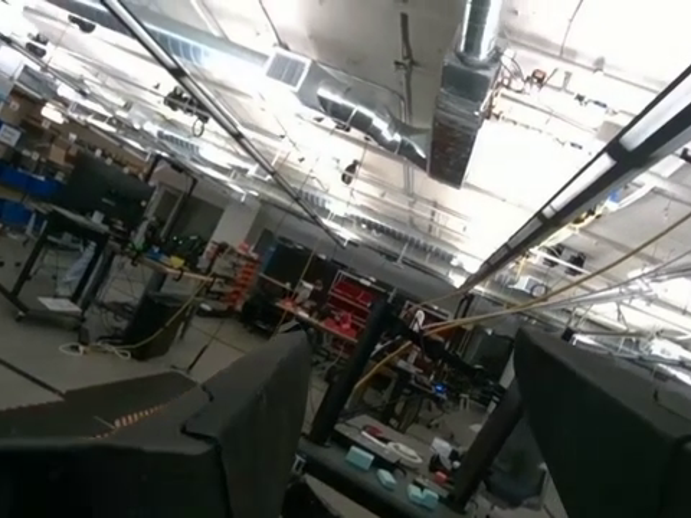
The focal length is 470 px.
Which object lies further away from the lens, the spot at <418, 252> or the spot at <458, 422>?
The spot at <418, 252>
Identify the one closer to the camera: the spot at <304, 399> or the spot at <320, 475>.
The spot at <304, 399>
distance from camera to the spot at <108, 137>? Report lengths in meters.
5.6 m
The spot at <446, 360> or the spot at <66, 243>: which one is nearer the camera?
The spot at <446, 360>
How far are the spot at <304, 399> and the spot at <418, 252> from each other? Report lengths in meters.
5.3 m
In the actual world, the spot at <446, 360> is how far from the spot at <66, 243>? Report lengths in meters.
4.1 m
